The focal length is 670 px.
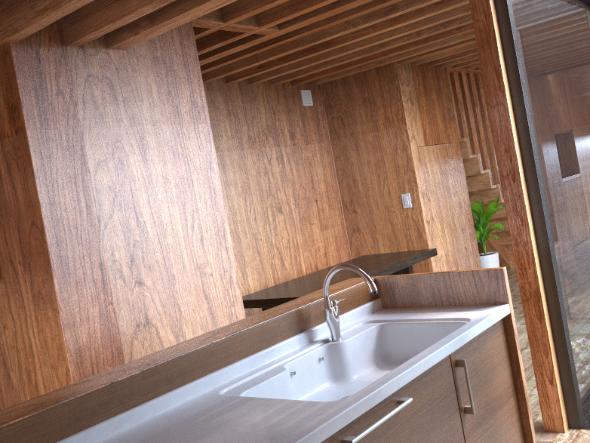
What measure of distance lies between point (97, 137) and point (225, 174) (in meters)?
2.37

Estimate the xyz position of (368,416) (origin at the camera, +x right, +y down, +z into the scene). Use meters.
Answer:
(0.19, 0.50, 1.73)

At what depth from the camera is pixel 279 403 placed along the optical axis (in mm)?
1764

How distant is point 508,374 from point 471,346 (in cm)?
31

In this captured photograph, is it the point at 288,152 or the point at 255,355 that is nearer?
the point at 255,355

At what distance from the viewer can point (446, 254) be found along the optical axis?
237 inches

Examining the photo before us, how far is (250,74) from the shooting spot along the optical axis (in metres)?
5.10

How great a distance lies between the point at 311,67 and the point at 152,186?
109 inches

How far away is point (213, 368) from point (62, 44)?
1525 mm

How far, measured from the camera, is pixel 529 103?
3372mm

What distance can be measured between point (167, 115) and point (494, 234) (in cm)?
554

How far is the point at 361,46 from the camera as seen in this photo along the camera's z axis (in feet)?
15.7

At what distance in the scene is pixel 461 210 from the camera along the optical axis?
6378 mm

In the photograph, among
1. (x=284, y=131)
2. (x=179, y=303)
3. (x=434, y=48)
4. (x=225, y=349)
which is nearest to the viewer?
(x=225, y=349)

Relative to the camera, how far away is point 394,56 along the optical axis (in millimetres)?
5554

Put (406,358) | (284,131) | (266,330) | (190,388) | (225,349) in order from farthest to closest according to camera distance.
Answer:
(284,131)
(406,358)
(266,330)
(225,349)
(190,388)

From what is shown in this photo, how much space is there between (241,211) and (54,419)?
3.66 meters

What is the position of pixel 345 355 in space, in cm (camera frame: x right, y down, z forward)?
(18, 47, 238)

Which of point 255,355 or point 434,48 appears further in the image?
point 434,48

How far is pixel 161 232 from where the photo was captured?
3019 millimetres

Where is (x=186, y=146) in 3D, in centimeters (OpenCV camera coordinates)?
(-52, -36, 319)

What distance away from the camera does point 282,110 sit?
5782mm

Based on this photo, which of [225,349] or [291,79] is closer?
[225,349]
